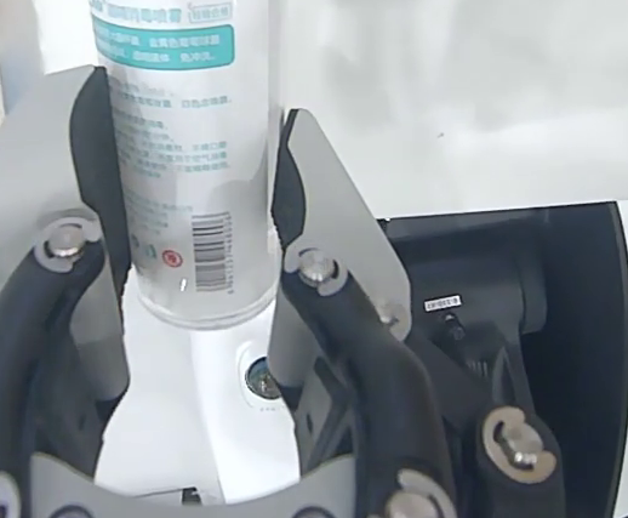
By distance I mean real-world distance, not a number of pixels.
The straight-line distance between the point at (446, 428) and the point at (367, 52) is 0.15 meters.
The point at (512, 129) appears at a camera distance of 0.23 meters.
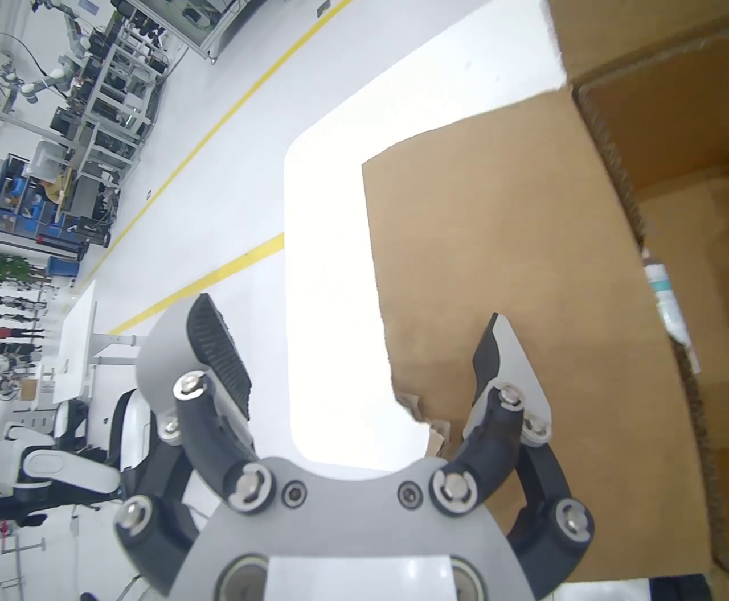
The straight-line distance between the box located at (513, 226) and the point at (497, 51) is 0.36 meters.
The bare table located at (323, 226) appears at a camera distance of 0.45 meters.
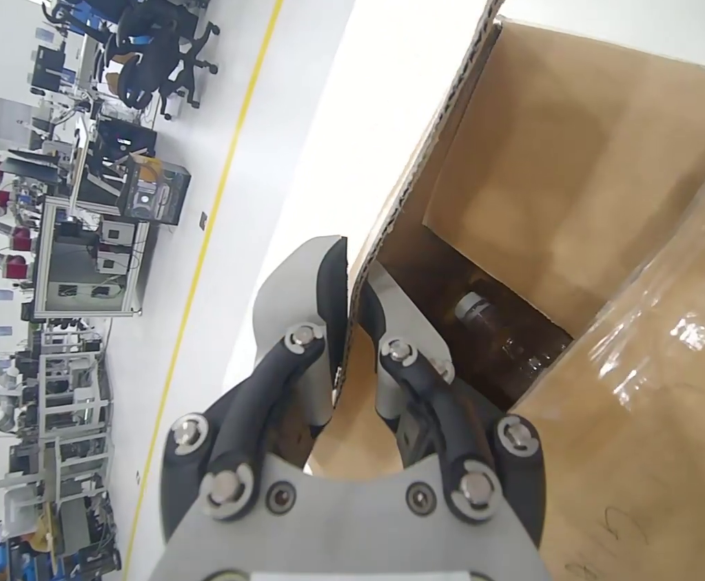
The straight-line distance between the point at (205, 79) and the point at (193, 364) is 2.20 meters.
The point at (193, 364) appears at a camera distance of 2.42 meters.
